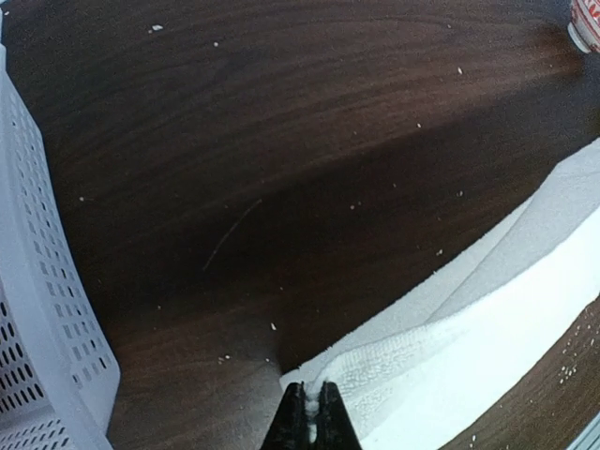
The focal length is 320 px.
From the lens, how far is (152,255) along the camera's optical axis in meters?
0.178

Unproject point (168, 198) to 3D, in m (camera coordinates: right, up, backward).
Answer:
(-0.087, 0.023, -0.182)

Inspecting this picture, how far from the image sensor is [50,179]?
0.169 metres

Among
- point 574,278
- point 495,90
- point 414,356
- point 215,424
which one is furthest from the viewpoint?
point 495,90

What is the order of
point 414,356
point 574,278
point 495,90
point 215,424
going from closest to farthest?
point 414,356 → point 215,424 → point 574,278 → point 495,90

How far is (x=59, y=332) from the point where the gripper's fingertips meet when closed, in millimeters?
108

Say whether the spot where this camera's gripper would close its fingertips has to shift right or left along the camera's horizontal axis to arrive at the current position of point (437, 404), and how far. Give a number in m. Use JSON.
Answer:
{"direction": "right", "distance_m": 0.081}

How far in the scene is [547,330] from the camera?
197 mm

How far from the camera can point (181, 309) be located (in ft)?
0.582

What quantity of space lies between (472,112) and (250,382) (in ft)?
0.855

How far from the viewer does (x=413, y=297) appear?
198 mm

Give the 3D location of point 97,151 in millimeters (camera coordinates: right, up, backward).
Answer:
(-143, 57, -177)

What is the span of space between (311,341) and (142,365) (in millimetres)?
110

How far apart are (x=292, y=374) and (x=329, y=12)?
0.270m

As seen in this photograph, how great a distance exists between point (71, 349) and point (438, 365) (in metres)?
0.187

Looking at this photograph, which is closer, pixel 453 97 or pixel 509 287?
pixel 509 287

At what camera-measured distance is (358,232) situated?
0.649 ft

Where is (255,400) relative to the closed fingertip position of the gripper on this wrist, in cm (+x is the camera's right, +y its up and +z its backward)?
(-3.4, -5.2, -8.5)

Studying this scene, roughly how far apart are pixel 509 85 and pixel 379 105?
0.494ft

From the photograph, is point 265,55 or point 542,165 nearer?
point 265,55

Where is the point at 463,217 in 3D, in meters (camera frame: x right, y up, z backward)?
(0.114, 0.013, -0.211)

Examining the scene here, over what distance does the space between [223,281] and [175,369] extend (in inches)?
2.57

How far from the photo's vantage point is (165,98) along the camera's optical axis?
0.615 ft

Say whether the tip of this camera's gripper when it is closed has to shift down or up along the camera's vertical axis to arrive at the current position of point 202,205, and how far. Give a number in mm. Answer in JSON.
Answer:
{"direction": "up", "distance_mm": 71}

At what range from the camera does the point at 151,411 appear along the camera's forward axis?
167 mm

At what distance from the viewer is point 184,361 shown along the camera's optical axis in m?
0.174

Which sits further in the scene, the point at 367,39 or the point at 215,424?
the point at 367,39
